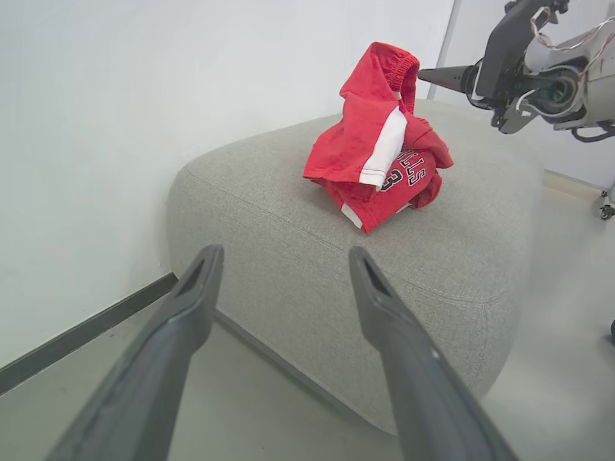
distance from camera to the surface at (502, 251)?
The depth is 0.407 meters.
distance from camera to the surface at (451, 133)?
The depth is 0.761 meters.
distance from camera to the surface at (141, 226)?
The depth is 0.571 meters.
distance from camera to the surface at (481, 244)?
The depth is 0.405 meters.
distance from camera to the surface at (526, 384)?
The depth is 0.623 meters.
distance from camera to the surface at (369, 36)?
The depth is 0.980 meters.
